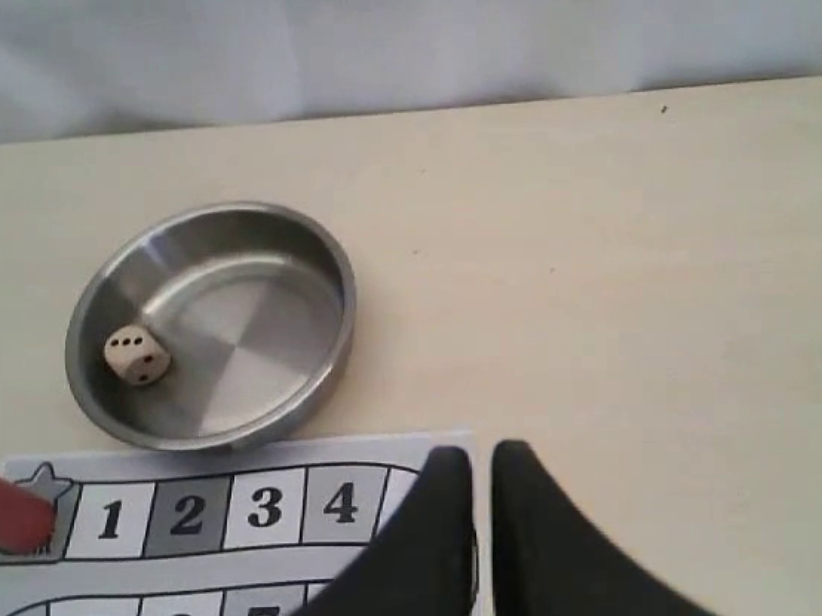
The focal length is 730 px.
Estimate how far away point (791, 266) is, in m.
0.473
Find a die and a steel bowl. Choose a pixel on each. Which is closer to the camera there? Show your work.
Die: pixel (134, 355), depth: about 45.6 cm
Steel bowl: pixel (242, 288), depth: about 51.1 cm
Comparison: 45.6 < 51.1
Closer: die
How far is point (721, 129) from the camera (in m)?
0.540
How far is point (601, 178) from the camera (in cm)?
52.9
